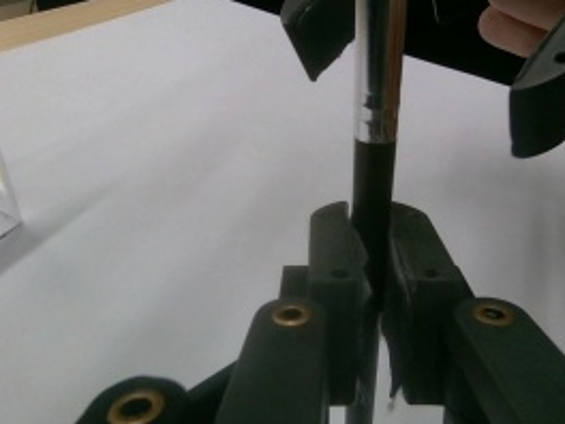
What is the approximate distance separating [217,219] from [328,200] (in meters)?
0.07

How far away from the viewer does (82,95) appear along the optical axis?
1.159 ft

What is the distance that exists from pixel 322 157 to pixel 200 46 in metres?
0.20

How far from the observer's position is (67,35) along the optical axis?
42.9 cm

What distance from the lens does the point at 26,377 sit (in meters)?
0.19

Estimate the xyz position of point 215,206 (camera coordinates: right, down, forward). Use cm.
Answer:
(-3.9, -0.3, 27.7)

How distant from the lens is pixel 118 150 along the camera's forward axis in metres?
0.31

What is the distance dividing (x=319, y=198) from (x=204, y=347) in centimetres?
12.6

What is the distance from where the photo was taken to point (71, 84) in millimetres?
364

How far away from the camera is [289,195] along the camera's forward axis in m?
0.29

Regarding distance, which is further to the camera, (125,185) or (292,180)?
(292,180)

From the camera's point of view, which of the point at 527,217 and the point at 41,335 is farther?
the point at 527,217

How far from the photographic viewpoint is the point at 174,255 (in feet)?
0.80

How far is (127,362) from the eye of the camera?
7.72 inches

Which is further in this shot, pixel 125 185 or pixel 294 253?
pixel 125 185

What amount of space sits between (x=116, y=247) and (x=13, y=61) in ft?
0.75

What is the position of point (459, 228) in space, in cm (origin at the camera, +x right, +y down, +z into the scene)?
(11.3, 1.0, 28.9)

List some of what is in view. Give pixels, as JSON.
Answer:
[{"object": "black handle", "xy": [371, 185]}]
